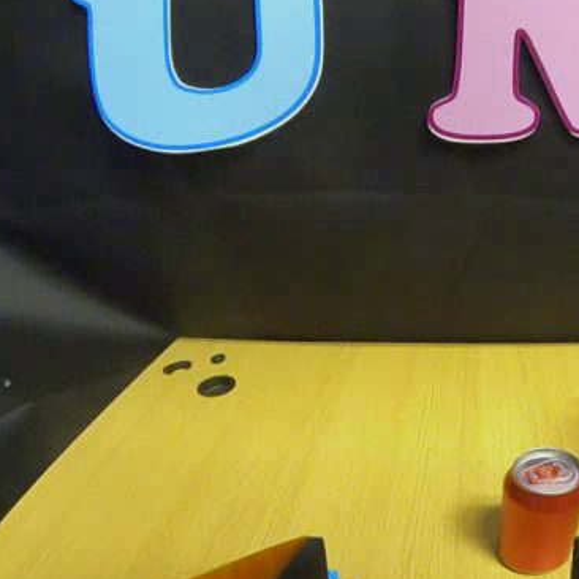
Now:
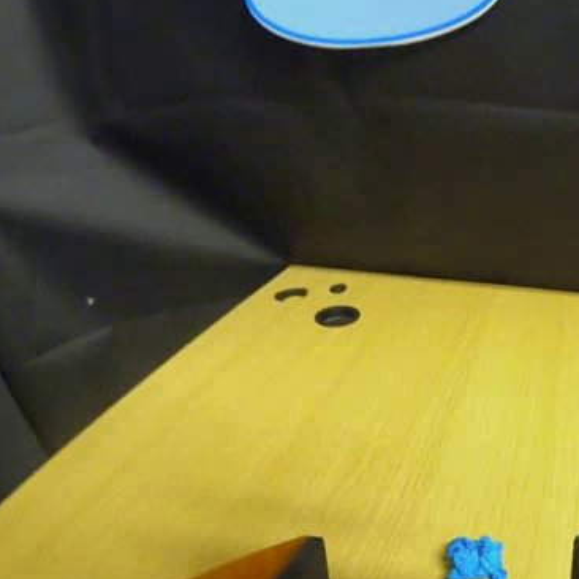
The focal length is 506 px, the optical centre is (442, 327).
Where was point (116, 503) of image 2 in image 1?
[54, 561]
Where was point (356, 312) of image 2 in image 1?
[232, 381]
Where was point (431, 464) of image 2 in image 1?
[287, 512]
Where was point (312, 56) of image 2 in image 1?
[161, 160]
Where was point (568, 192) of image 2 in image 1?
[398, 259]
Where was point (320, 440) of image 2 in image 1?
[201, 499]
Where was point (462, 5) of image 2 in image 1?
[281, 105]
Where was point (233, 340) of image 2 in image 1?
[130, 415]
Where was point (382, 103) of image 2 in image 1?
[226, 196]
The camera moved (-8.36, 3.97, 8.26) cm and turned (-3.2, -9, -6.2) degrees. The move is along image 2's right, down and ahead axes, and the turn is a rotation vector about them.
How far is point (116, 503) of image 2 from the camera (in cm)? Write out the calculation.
Match in image 1: (54, 561)
Lens distortion: too large to triangulate
Estimated depth: about 30.2 cm
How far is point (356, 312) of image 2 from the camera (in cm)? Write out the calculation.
Match in image 1: (232, 381)
Lens distortion: too large to triangulate
Estimated depth: about 58.9 cm
